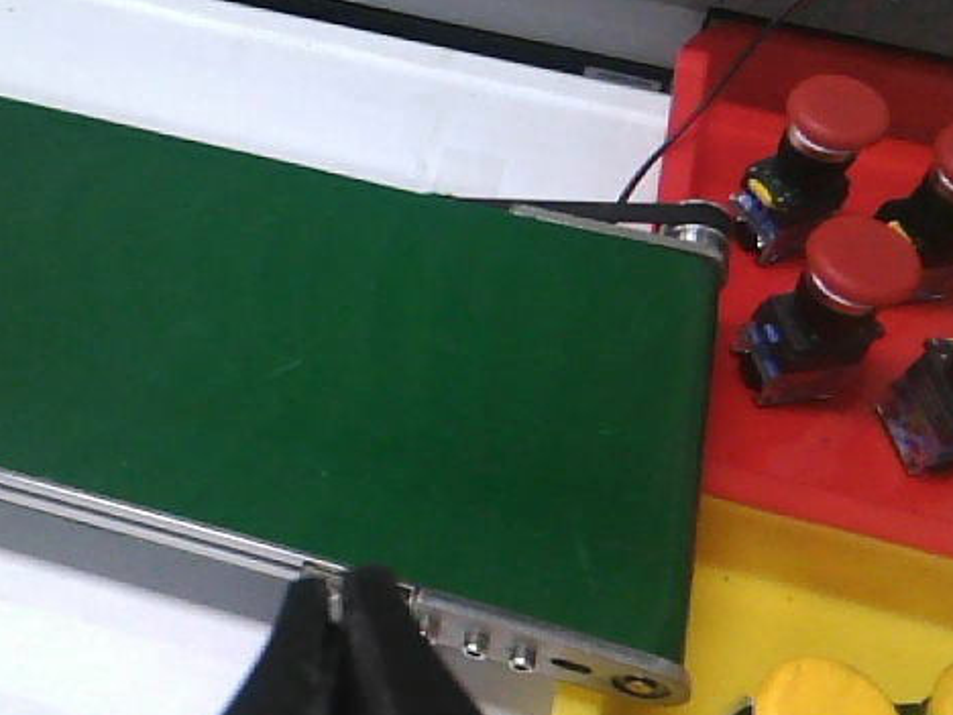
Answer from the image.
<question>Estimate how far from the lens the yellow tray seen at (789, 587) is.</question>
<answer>0.363 m.</answer>
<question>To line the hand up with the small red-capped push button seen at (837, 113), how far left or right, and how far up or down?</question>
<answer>Right 0.189 m and up 0.031 m.</answer>
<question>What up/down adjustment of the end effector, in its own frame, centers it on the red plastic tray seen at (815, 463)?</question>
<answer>Down 0.096 m.</answer>
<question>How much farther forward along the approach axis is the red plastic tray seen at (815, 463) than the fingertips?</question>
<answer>0.258 m.</answer>
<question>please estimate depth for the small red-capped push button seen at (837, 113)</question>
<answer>0.388 m.</answer>
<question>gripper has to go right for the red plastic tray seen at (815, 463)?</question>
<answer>Yes.</answer>
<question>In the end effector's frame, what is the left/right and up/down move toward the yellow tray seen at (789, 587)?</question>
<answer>Right 0.160 m and down 0.126 m.</answer>
